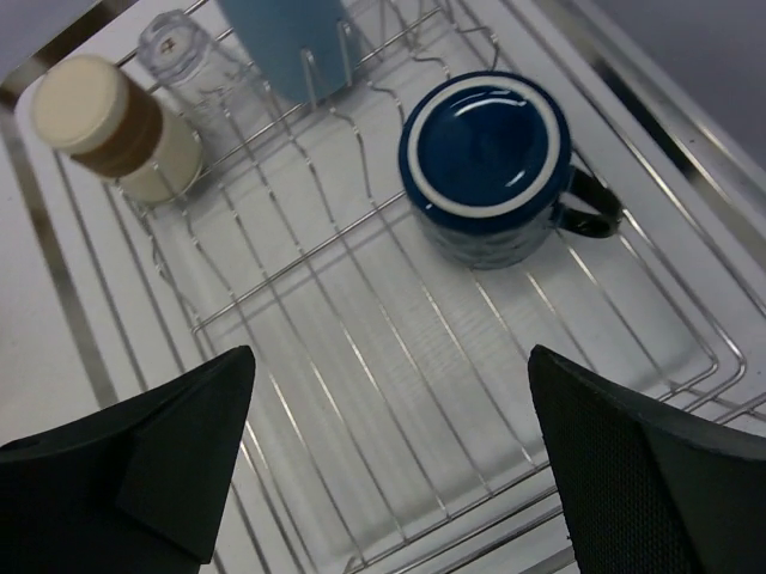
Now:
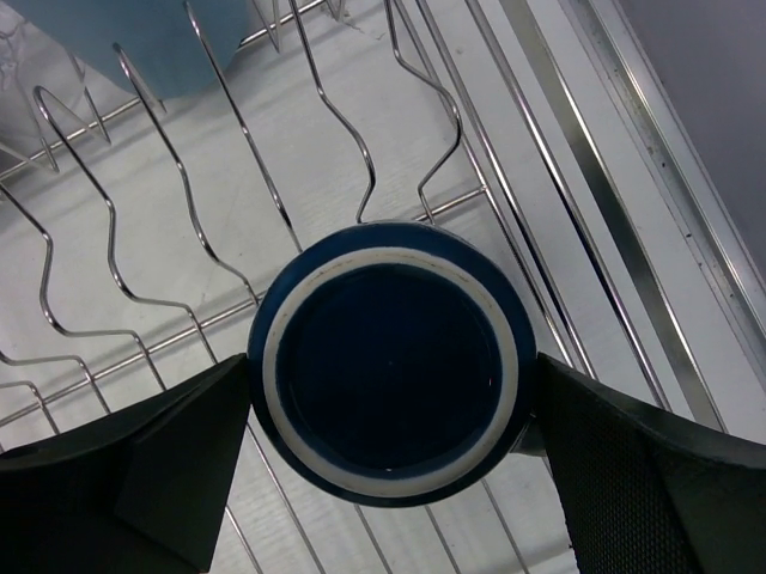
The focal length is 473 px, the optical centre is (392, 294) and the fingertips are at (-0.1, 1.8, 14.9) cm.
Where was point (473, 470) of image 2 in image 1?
[538, 193]
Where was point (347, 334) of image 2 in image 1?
[457, 128]
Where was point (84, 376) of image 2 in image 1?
[264, 280]
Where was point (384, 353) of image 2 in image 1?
[480, 137]
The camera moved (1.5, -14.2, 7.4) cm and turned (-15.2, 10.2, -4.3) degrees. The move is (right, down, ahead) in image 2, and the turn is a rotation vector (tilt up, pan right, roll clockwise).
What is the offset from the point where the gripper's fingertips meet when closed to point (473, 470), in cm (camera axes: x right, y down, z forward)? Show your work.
In image 1: (538, 193)
Lens distortion: small
Without the rotation = (538, 193) rotated by (15.2, -10.2, 4.3) degrees = (471, 67)
Shift in y = 67 - 470 = -403 px
Pixels from centre = 67 - 294 = -227 px
Depth = (focal length * move down - pixels from centre * move ahead) / shift = (473 * (-14.2) - (-227) * 7.4) / (-403) = (-6716.6 - (-1679.8)) / (-403) = -5036.8 / (-403) = 12.5 cm
Right of the camera = (x - centre x) * depth / focal length = (473 - 392) * 12.5 / 473 = 2.1 cm
Down from the camera = (y - centre y) * depth / focal length = (470 - 294) * 12.5 / 473 = 4.7 cm
From the fingertips = (right, down, depth) - fingertips = (2.1, 4.7, 12.5) - (-0.1, 1.8, 14.9) = (2.2, 2.9, -2.4) cm
Between the fingers? maybe
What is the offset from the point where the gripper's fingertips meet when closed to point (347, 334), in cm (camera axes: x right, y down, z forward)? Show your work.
In image 1: (457, 128)
Lens distortion: small
Without the rotation = (457, 128) rotated by (15.2, -10.2, 4.3) degrees = (394, -25)
Shift in y = -25 - 334 = -359 px
Pixels from centre = -25 - 294 = -319 px
Depth = (focal length * move down - pixels from centre * move ahead) / shift = (473 * (-14.2) - (-319) * 7.4) / (-359) = (-6716.6 - (-2360.6)) / (-359) = -4356 / (-359) = 12.1 cm
Right of the camera = (x - centre x) * depth / focal length = (347 - 392) * 12.1 / 473 = -1.2 cm
Down from the camera = (y - centre y) * depth / focal length = (334 - 294) * 12.1 / 473 = 1.0 cm
From the fingertips = (right, down, depth) - fingertips = (-1.2, 1.0, 12.1) - (-0.1, 1.8, 14.9) = (-1.1, -0.8, -2.8) cm
Between the fingers? no
